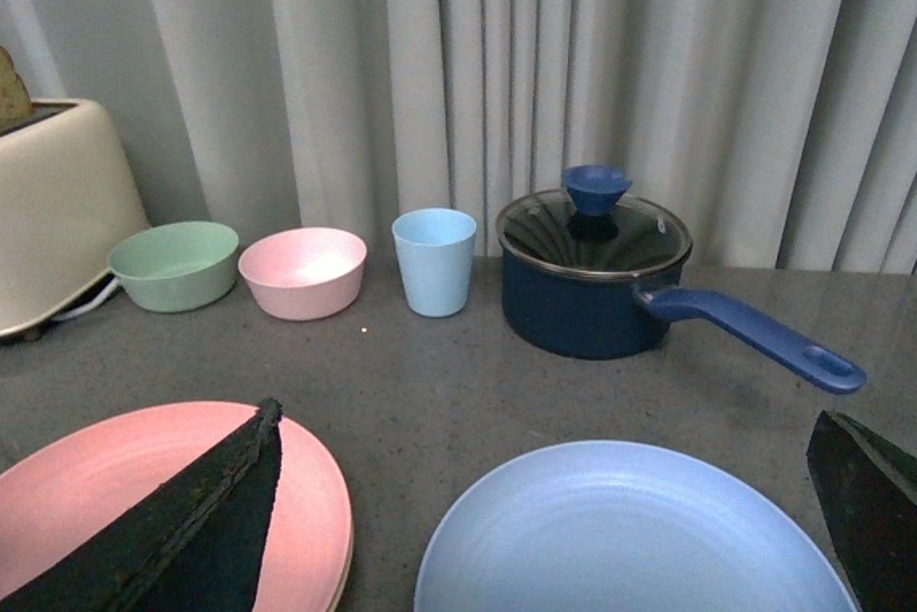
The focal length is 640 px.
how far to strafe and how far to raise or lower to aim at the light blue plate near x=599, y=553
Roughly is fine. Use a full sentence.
The in-plane displacement between the gripper axis and the light blue plate near x=599, y=553 amounts to 2 inches to the right and 10 inches down.

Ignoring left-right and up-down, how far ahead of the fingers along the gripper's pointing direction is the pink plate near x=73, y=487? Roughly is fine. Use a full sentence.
For the fingertips to be even with the pink plate near x=73, y=487, the arm must advance 8 inches.

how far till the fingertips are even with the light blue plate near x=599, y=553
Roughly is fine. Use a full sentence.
Moving straight along its axis, the tool tip reaches the level of the light blue plate near x=599, y=553 after 7 inches.

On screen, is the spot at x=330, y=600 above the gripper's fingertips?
No.

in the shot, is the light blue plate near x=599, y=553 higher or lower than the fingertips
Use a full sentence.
In the shot, the light blue plate near x=599, y=553 appears lower than the fingertips.

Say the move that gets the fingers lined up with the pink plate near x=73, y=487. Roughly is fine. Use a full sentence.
To center the pink plate near x=73, y=487 on the tool axis, the gripper moves 11 inches to the left and 10 inches down.

